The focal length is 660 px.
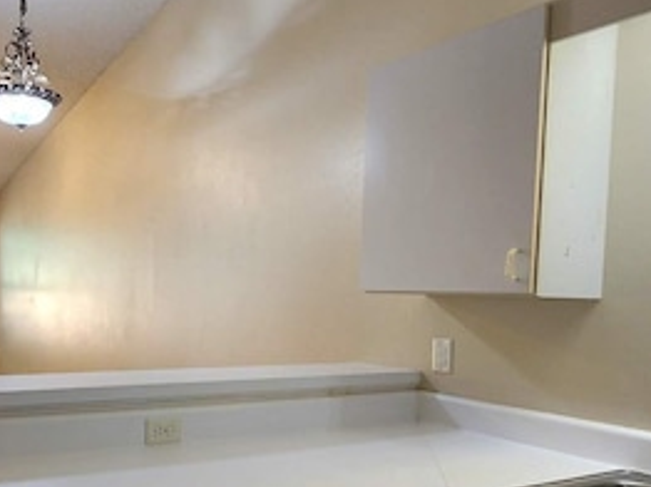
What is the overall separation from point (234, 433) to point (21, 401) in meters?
0.68

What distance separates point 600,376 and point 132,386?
1.30 m

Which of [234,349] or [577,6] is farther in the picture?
[234,349]

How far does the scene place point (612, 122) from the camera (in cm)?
214

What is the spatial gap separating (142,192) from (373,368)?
244 centimetres

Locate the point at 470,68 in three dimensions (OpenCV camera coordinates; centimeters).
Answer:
(36, -47, 209)

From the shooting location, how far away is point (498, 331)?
7.61ft

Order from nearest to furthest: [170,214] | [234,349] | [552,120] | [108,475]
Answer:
[108,475]
[552,120]
[234,349]
[170,214]

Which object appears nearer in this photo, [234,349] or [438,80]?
[438,80]

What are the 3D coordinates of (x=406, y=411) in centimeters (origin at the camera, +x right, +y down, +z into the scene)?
(25, 60, 244)

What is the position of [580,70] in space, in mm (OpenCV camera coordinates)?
(616, -431, 2063)

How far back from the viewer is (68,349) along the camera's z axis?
5137 mm

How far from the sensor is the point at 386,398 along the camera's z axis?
7.81ft

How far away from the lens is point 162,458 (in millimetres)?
1589

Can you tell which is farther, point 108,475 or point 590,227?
point 590,227

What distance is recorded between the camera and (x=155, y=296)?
13.3 feet

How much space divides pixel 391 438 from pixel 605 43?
1.23 metres

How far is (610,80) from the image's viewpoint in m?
2.14

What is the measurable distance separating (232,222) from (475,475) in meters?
2.02

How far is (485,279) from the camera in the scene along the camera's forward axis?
1981 mm

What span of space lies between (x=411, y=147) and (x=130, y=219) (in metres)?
2.70

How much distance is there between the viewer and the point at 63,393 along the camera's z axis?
1530 millimetres

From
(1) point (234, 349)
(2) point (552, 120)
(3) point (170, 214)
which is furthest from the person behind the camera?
(3) point (170, 214)
